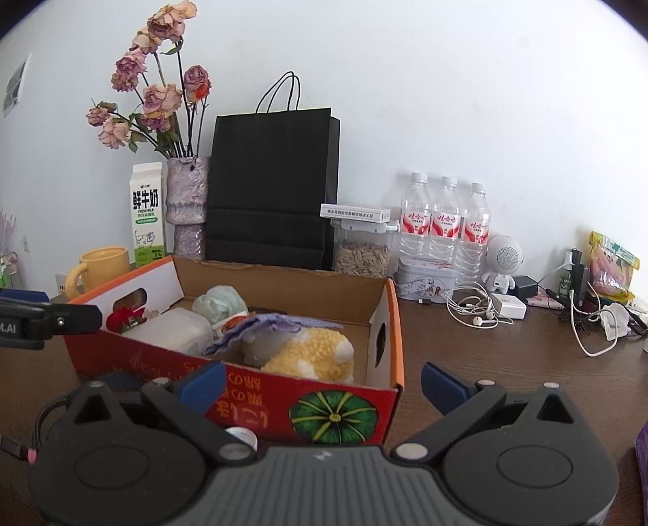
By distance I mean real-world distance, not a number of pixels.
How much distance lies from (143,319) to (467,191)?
0.594 meters

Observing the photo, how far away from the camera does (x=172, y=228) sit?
0.649 meters

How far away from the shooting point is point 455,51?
0.445m

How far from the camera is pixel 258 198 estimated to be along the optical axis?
54.0cm

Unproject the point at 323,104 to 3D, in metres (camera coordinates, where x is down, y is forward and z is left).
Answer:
(-0.400, 0.552, 0.004)

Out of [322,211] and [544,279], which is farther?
[544,279]

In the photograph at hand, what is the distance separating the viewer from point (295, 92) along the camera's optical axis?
1.793 feet

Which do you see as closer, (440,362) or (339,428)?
(339,428)

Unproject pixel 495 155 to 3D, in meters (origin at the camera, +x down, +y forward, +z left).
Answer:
(-0.287, 0.510, -0.357)

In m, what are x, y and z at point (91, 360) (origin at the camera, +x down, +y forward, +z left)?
(0.066, 0.219, 0.224)

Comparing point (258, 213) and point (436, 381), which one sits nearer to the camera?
point (436, 381)

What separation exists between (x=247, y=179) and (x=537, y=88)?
2.218 ft

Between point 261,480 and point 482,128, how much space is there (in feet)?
2.227

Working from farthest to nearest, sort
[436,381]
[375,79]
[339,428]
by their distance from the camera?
[375,79] > [339,428] > [436,381]

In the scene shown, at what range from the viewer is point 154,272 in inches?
14.76

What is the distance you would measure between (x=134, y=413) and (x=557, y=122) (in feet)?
2.632

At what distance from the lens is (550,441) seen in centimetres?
4.9

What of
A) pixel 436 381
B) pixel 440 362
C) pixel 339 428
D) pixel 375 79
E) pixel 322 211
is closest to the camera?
pixel 436 381

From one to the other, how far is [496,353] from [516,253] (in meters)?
0.268

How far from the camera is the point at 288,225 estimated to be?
1.772ft

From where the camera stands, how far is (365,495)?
1.73 inches

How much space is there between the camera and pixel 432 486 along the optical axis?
45 mm

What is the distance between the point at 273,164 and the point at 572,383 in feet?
1.936
